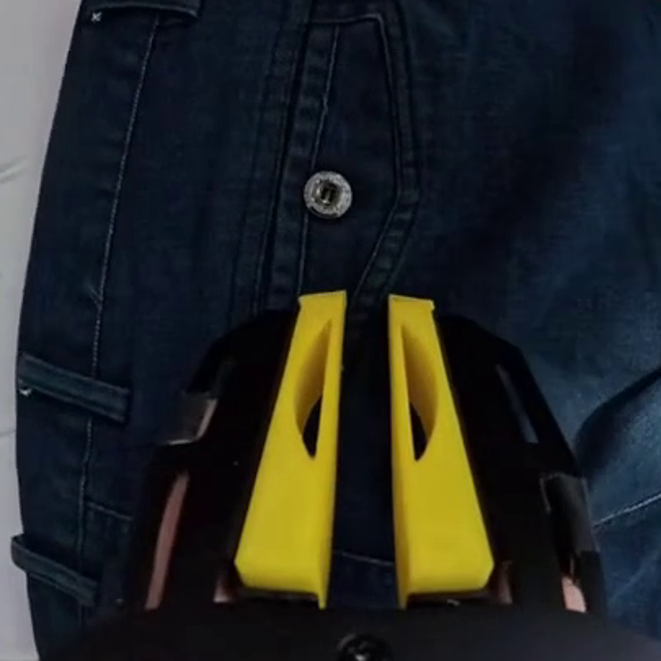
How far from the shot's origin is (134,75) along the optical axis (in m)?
0.148

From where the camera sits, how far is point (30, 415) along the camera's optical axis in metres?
0.154

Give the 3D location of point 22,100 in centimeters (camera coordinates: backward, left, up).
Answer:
(-15.5, 13.3, 9.4)

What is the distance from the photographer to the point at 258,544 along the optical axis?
6.7cm

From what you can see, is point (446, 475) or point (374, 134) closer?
point (446, 475)

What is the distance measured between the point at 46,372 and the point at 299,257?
4.08 inches

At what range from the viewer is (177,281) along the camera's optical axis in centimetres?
15.2

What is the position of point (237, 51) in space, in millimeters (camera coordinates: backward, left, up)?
(-147, 36, 101)

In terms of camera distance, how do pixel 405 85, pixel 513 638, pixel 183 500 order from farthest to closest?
pixel 405 85 > pixel 183 500 > pixel 513 638

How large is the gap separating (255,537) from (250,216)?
109 millimetres

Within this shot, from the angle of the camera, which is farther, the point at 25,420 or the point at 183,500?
the point at 25,420

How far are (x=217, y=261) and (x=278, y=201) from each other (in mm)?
29

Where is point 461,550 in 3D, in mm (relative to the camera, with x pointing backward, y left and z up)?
(-65, -20, -34)

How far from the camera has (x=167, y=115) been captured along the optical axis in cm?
14.9

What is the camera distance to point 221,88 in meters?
0.148

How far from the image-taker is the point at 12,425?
0.160 meters

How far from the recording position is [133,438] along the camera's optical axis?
0.153 meters

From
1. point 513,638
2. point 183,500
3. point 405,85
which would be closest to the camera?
point 513,638

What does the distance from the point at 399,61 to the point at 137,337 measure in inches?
5.26

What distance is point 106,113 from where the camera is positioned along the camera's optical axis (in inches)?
5.88

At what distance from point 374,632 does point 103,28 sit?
20.6 centimetres

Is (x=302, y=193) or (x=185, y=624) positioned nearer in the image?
(x=185, y=624)
